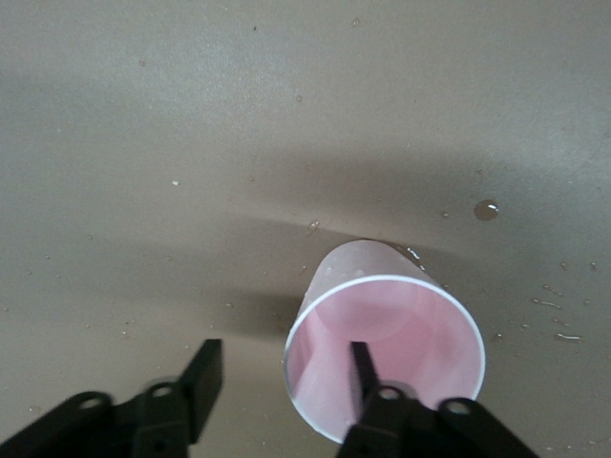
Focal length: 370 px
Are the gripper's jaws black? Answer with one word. Yes
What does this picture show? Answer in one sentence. A pale pink cup lies on its side on a greyish-beige surface dotted with drops of liquid, with two black gripper jaws at the bottom of the view.
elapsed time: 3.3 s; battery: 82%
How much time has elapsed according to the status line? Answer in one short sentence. The elapsed time is 3.3 s.
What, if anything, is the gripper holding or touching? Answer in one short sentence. One jaw overlaps the mouth of a pink cup, but the gripper isn't clearly holding anything.
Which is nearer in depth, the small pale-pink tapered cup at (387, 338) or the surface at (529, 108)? surface at (529, 108)
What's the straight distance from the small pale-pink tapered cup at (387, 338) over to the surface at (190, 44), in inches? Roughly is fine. 8
